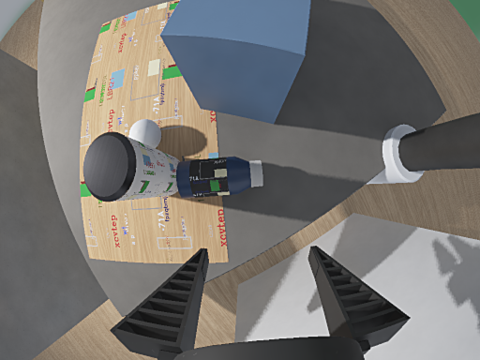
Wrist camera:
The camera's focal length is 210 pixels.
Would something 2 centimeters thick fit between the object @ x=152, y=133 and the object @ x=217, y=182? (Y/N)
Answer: Y
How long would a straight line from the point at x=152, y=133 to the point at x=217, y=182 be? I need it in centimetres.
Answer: 10 centimeters
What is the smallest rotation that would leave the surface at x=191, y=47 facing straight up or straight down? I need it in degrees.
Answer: 90°
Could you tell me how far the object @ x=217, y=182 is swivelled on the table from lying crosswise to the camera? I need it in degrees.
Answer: 5°
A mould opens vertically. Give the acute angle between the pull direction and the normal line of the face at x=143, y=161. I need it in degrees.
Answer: 90°
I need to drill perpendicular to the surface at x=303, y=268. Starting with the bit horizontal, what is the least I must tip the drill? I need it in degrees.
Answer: 0°
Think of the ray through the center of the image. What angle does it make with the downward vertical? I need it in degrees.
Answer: 2°
